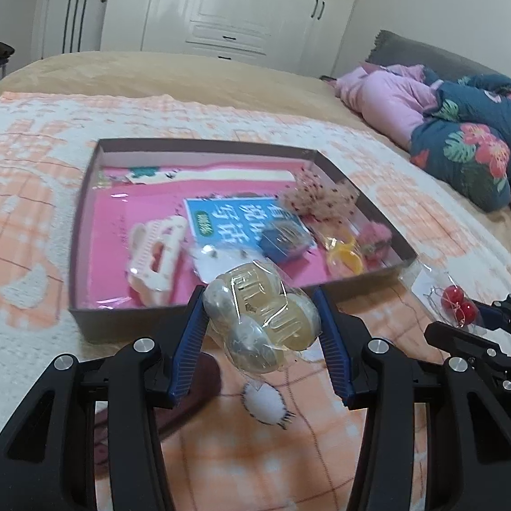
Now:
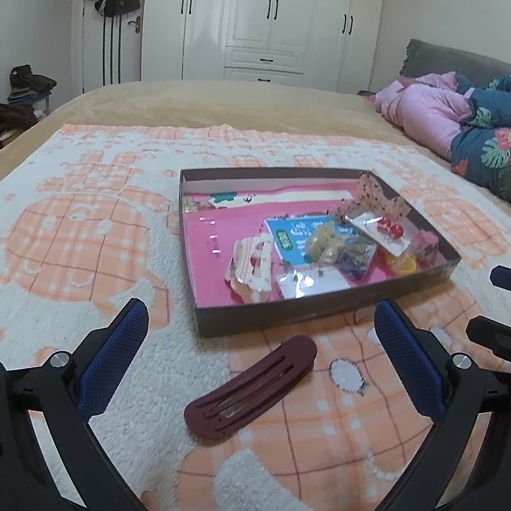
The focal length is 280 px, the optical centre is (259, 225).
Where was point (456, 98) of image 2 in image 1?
[421, 88]
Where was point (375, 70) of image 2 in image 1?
[340, 57]
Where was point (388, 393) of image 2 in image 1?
[317, 427]
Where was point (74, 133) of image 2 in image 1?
[13, 101]
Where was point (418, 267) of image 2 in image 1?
[366, 265]
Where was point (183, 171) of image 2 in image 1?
[101, 141]
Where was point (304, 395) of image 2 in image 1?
[208, 426]
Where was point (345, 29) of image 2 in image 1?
[315, 14]
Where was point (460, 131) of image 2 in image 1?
[422, 122]
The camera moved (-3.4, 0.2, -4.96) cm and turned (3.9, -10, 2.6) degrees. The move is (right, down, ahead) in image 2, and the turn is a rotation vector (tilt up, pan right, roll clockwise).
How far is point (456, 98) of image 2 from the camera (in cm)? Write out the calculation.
Same point in image 1: (421, 88)
Lens distortion: too large to triangulate
Estimated depth ≈ 73.2 cm
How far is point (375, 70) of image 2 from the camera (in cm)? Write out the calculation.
Same point in image 1: (340, 57)
Lens distortion: too large to triangulate
Estimated depth ≈ 249.5 cm
